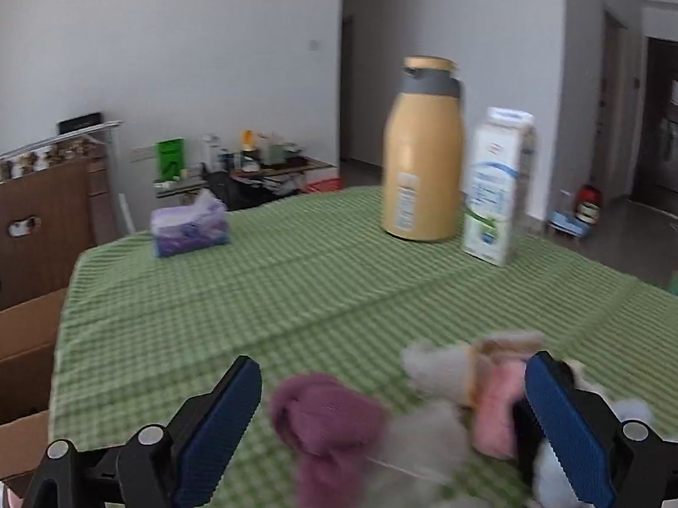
Question: Reading the image from its top edge downward, does the yellow thermos come after the purple sock at (326, 436)?
Answer: no

Question: If the robot collected items in top-down order as shown in the photo, which of the purple sock at (326, 436) or the yellow thermos would be collected later?
Answer: the purple sock

